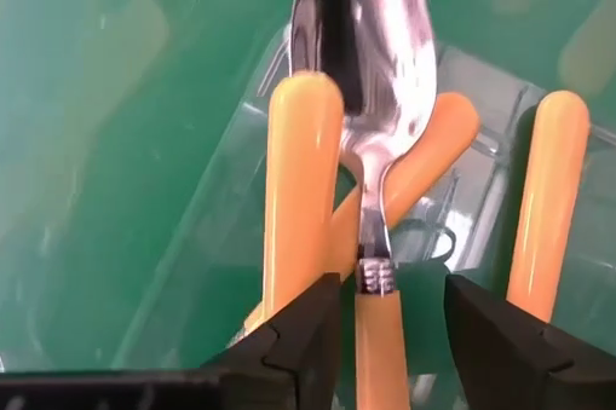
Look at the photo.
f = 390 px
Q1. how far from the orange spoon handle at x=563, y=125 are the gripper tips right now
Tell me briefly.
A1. About 6.4 centimeters straight-line.

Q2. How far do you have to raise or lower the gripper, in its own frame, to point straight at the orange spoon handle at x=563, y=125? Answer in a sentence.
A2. You'd move 4.4 centimeters up.

